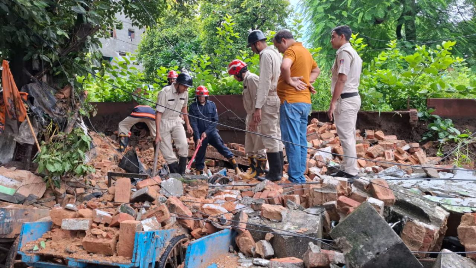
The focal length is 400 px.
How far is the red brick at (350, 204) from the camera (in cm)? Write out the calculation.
Edge pixels: (338, 197), (358, 206)
Actual size ≈ 21.5 cm
Size in the image = sqrt((358 - 338)^2 + (206 - 197)^2) = 22 px
Distance = focal length * actual size / size in the image = 400 * 21.5 / 22 = 390.9 cm
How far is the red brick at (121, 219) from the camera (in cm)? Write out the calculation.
Edge pixels: (109, 226), (133, 216)
Actual size ≈ 22.1 cm
Size in the image = sqrt((133 - 109)^2 + (226 - 216)^2) = 26 px
Distance = focal length * actual size / size in the image = 400 * 22.1 / 26 = 340.0 cm
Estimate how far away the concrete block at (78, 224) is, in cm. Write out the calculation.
Edge pixels: (61, 224), (91, 224)
Actual size ≈ 25.5 cm
Size in the image = 91 - 61 = 30 px
Distance = focal length * actual size / size in the image = 400 * 25.5 / 30 = 340.0 cm
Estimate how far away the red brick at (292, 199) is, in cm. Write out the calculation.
Edge pixels: (283, 200), (300, 200)
Actual size ≈ 18.1 cm
Size in the image = 300 - 283 = 17 px
Distance = focal length * actual size / size in the image = 400 * 18.1 / 17 = 425.9 cm
